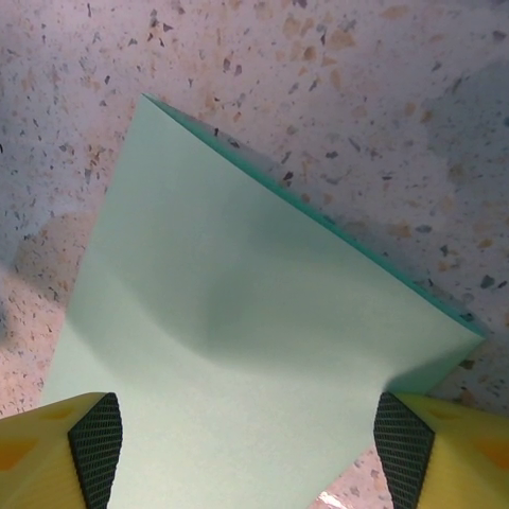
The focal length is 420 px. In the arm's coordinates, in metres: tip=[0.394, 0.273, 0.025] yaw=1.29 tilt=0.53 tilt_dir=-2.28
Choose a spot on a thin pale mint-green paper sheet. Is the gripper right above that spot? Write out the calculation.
Thin pale mint-green paper sheet: at (247, 336)
Where the gripper would land: (274, 384)
Offset right in the image ≈ -0.007 m
Offset up in the image ≈ 0.011 m
Image right, in the arm's axes = (cos(yaw), sin(yaw)) = (cos(1.29), sin(1.29)) = (0.277, 0.961)
Image up, in the arm's axes = (-sin(yaw), cos(yaw)) = (-0.961, 0.277)
Move = offset right × image right + offset up × image up = -0.007 × (0.277, 0.961) + 0.011 × (-0.961, 0.277) = (-0.013, -0.004) m
New position = tip + move = (0.394, 0.273) + (-0.013, -0.004) = (0.381, 0.269) m
Distance to move = √((-0.013)² + (-0.004)²) = 0.014 m
Lined up (within 0.02 m)? 0.014 < 0.02, so yes
